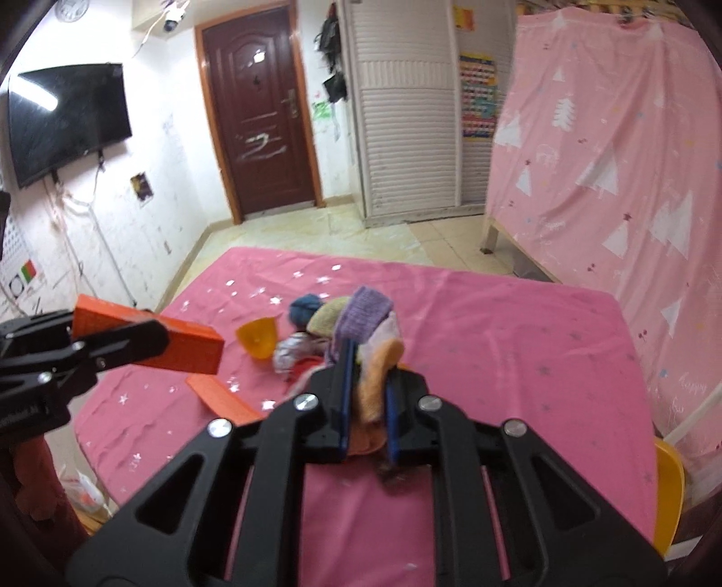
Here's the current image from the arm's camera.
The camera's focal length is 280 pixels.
**Check if the spot at <520, 298> is closer to camera than the spot at <320, 151>. Answer yes or no.**
Yes.

**Using depth, how far is the spot at <520, 298> from the spot at <484, 336>? Round it.**
Roughly 8 cm.

**Now find how far the spot at <473, 440> is from the spot at <320, 151>. Round it.**
Roughly 254 cm.

